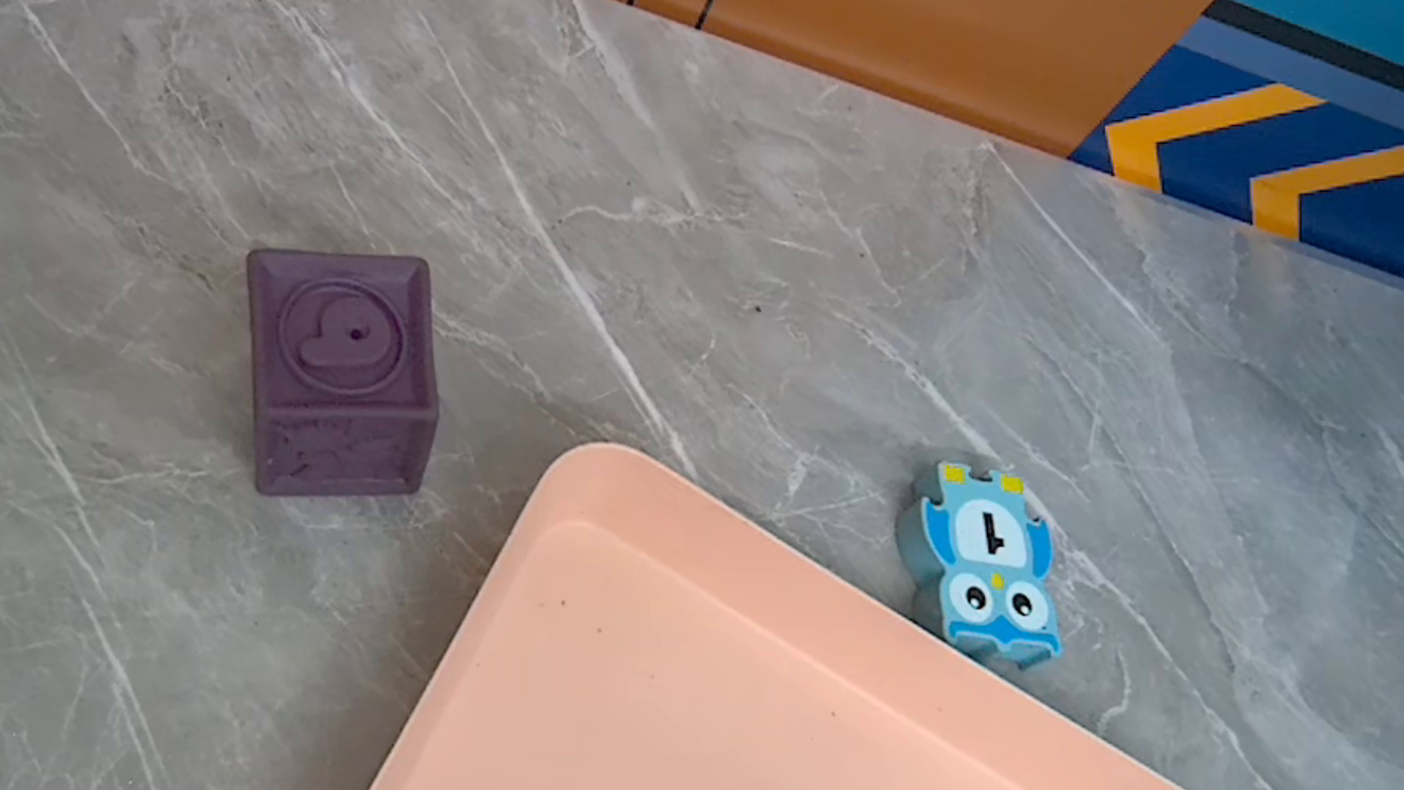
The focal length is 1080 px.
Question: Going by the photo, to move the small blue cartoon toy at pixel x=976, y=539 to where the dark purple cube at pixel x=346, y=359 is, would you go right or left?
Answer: left

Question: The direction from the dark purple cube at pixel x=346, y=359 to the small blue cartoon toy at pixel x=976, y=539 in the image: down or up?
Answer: down

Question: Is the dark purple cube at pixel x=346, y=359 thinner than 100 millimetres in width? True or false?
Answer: true

